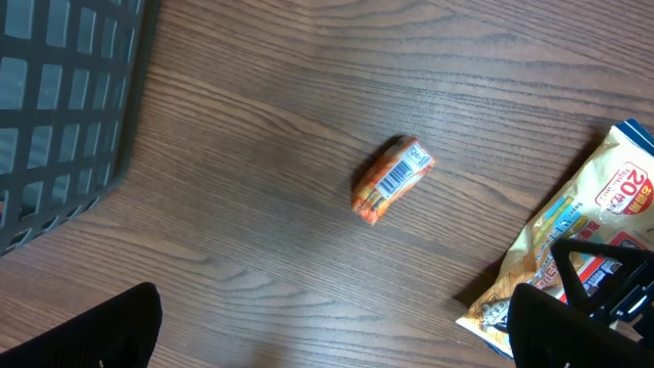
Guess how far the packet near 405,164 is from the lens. I'd estimate 250mm.
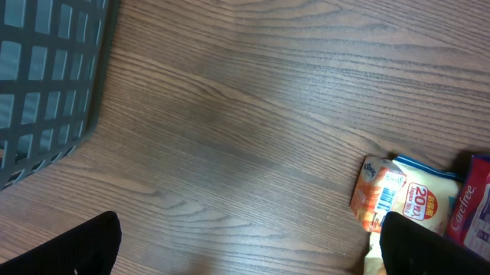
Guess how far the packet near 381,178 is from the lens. I'd estimate 261mm.
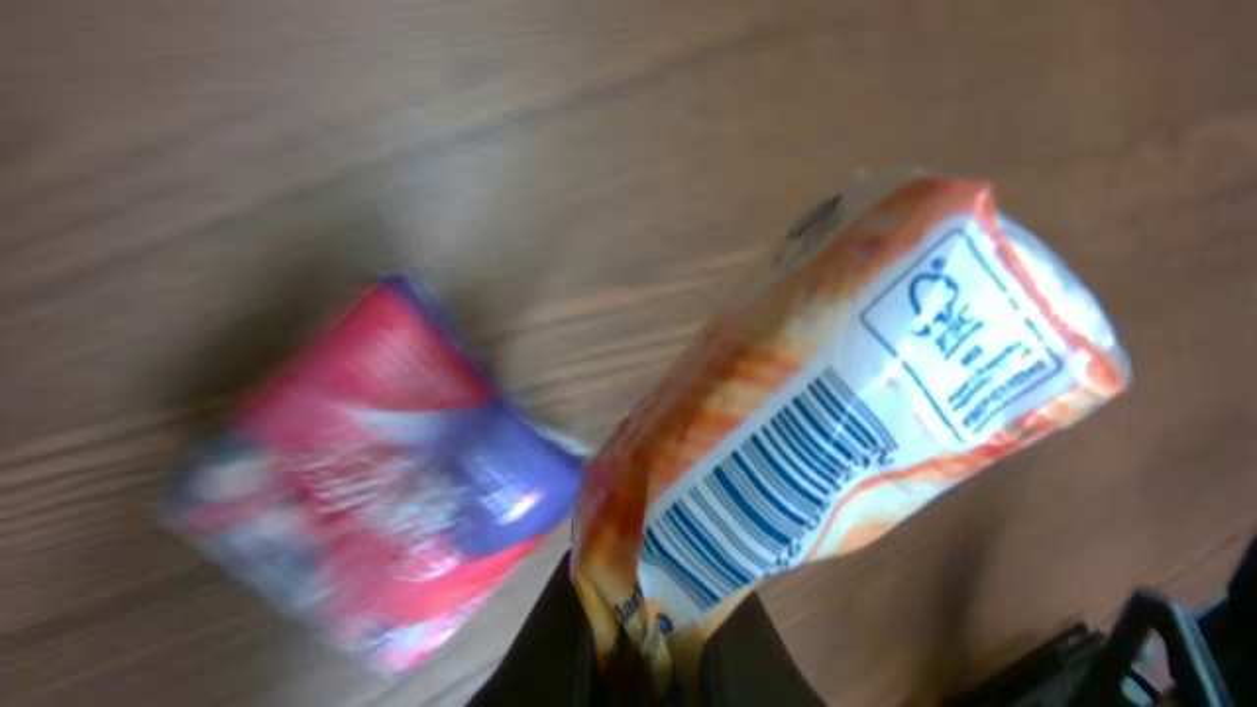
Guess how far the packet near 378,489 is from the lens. I'd estimate 257mm.
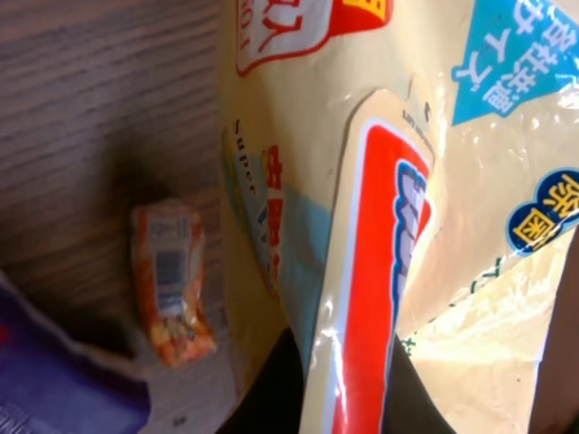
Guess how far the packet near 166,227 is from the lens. I'd estimate 182mm.
